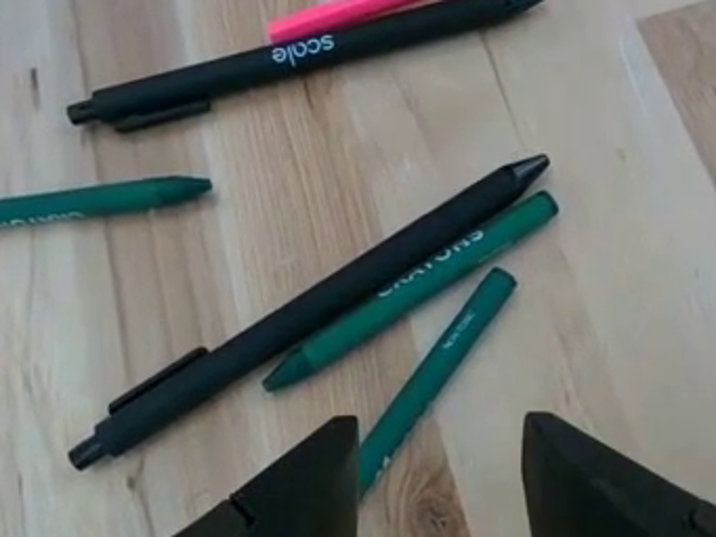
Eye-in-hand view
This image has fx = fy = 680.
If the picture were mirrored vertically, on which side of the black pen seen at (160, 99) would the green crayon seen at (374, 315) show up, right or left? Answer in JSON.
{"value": "right"}
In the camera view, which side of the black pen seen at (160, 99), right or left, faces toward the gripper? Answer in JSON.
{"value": "right"}
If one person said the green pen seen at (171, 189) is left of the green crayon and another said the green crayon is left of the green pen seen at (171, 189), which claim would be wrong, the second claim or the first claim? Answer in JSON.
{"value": "the second claim"}
